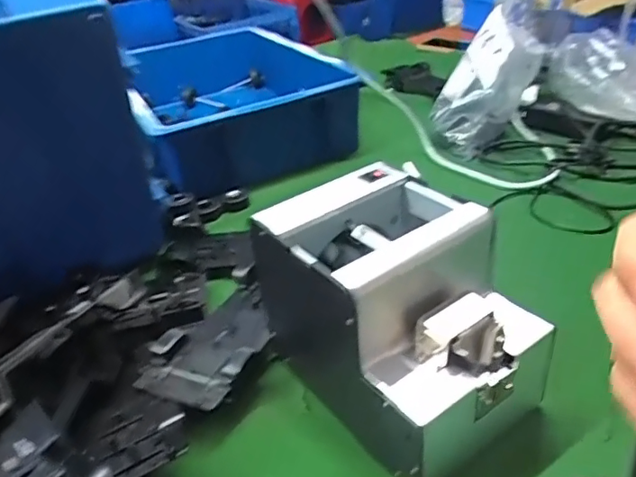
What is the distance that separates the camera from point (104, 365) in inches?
16.70

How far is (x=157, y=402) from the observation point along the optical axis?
40.0 cm

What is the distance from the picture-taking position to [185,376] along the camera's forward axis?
42.4 cm

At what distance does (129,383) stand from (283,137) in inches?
17.70

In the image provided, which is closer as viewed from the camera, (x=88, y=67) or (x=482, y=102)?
(x=88, y=67)

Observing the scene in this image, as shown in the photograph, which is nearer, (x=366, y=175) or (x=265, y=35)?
(x=366, y=175)

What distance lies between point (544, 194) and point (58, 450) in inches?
23.13

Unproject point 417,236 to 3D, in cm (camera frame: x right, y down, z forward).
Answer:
(6.5, -0.1, 35.7)

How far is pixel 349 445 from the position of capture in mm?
387

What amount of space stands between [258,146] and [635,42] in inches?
25.59

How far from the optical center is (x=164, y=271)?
0.563 meters

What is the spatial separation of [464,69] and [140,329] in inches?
23.05

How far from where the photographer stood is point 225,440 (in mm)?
395

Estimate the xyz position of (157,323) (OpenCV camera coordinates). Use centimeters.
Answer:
(-14.9, 7.9, 50.5)

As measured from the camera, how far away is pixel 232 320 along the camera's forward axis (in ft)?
1.599

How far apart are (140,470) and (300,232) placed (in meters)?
0.184

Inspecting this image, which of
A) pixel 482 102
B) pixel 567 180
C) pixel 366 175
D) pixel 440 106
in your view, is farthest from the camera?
pixel 440 106

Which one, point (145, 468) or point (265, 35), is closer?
point (145, 468)

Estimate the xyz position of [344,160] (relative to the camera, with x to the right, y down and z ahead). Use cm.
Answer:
(4.0, -11.8, 82.7)

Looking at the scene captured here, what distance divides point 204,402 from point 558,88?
26.88 inches

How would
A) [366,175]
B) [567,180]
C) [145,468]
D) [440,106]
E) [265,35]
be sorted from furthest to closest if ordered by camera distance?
1. [265,35]
2. [440,106]
3. [567,180]
4. [366,175]
5. [145,468]

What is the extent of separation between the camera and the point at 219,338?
466 mm

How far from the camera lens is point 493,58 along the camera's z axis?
757 mm
